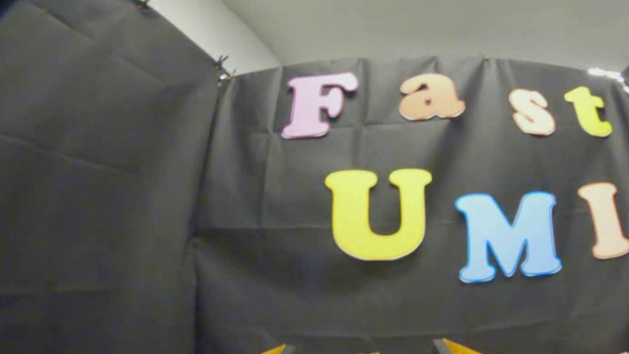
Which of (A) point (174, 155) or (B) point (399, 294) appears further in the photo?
(A) point (174, 155)

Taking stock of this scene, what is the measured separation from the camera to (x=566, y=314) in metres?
0.59

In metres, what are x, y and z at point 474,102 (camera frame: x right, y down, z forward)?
(0.591, -0.346, 0.989)

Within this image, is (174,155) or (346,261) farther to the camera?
(174,155)

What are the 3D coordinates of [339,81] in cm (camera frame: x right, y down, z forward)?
(9.4, -47.5, 123.2)

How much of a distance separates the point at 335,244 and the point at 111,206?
0.76 meters

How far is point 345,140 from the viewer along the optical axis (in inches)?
43.02

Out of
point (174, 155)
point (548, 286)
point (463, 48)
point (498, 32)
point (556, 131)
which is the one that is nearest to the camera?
point (548, 286)

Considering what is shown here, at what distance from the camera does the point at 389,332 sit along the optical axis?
0.78 m

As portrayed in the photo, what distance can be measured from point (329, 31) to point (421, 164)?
232.4 cm

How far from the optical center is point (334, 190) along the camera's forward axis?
1002 millimetres

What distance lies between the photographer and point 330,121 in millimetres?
1158

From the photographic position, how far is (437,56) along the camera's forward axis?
1.16 m

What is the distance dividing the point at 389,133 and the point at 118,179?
0.97m

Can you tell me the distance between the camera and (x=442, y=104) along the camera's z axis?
1.03 m

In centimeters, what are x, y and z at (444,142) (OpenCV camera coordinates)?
(45.0, -14.9, 97.0)

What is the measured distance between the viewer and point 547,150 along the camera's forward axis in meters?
0.82

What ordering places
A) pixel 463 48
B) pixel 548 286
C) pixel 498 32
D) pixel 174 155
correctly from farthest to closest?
pixel 463 48, pixel 498 32, pixel 174 155, pixel 548 286

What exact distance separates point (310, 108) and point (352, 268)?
745 millimetres

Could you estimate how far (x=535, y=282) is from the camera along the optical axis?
67.2 centimetres

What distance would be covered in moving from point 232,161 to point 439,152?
802 millimetres

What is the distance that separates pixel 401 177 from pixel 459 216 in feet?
0.78
